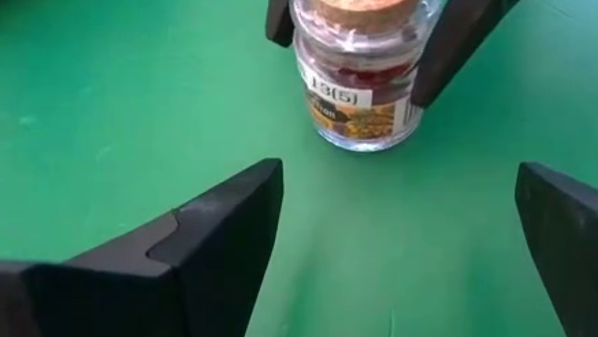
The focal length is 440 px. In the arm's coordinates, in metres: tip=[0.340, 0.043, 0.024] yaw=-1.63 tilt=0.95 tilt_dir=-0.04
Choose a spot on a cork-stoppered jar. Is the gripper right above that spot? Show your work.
Cork-stoppered jar: pixel (361, 45)
Going straight down, the gripper lands at: (396, 225)
Gap right in the picture ~ -0.009 m
Gap up in the picture ~ 0.021 m
Picture right, in the arm's axes = (cos(yaw), sin(yaw)) = (cos(-1.63), sin(-1.63)) = (-0.059, -0.998)
Picture up, in the arm's axes = (-sin(yaw), cos(yaw)) = (0.998, -0.059)
Move = gap right * picture right + gap up * picture up = -0.009 * (-0.059, -0.998) + 0.021 * (0.998, -0.059) = (0.021, 0.008) m
New position = tip + move = (0.340, 0.043) + (0.021, 0.008) = (0.361, 0.051) m
Length of the move = sqrt(0.021**2 + 0.008**2) = 0.022 m
Lined up (within 0.02 m)? 0.022 >= 0.02, so no
